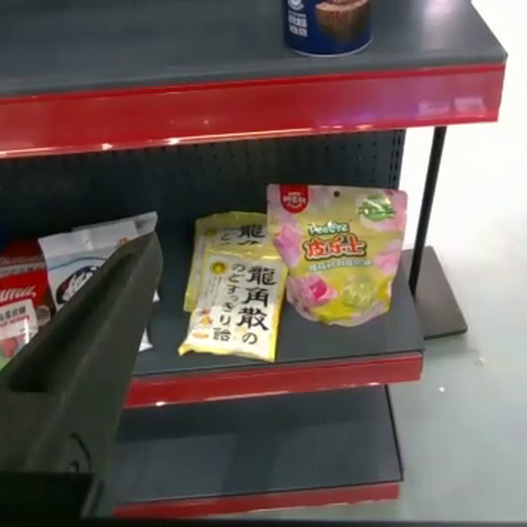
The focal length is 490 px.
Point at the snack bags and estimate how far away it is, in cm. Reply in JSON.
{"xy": [236, 290], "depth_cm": 71.5}
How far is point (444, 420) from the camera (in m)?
1.16
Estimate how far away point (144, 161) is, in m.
0.76
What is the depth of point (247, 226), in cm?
79.8
